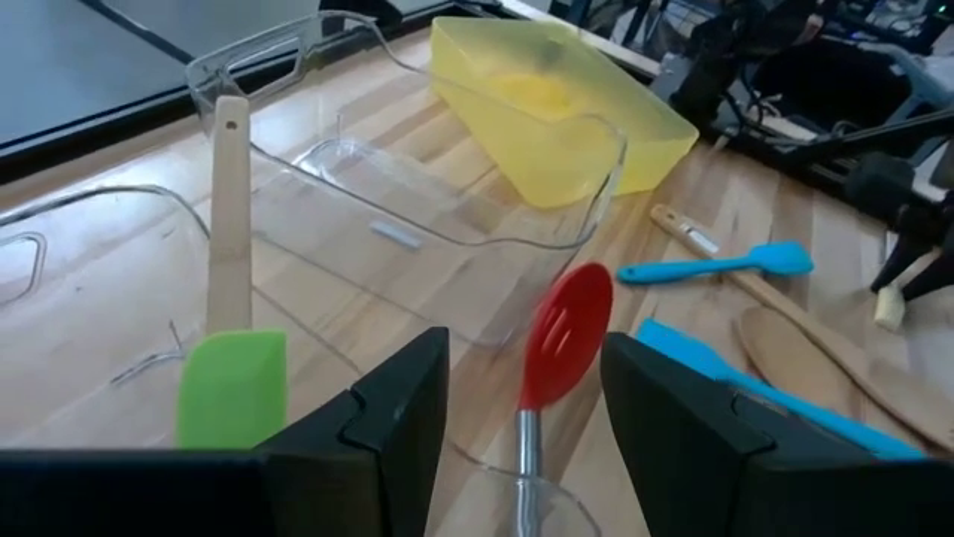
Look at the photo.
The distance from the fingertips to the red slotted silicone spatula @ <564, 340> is 21.0 centimeters.
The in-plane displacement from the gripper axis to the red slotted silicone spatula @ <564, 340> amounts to 4.3 centimeters right and 9.2 centimeters down.
